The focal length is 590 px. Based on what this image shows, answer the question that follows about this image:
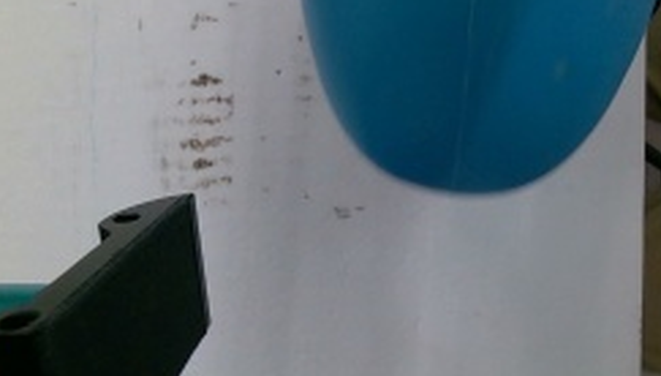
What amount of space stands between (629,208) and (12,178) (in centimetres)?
33.7

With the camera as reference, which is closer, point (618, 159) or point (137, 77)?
point (618, 159)

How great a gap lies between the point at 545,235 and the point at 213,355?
7.52 inches

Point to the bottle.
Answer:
(477, 31)

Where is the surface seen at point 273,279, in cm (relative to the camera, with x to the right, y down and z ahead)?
(-3.0, 5.0, 32.6)

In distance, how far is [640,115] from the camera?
0.300 meters

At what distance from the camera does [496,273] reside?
308mm

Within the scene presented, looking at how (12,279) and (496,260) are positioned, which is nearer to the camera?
(496,260)

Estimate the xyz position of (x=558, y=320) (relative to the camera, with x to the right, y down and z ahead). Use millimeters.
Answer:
(123, 71, 302)

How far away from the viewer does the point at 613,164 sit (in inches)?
11.85

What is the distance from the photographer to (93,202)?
1.123ft

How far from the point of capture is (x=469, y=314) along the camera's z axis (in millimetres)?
309

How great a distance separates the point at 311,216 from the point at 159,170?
3.42 inches

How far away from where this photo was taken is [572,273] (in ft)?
0.991

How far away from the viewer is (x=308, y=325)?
322mm

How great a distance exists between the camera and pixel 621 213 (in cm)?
30.0

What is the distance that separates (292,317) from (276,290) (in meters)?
0.017
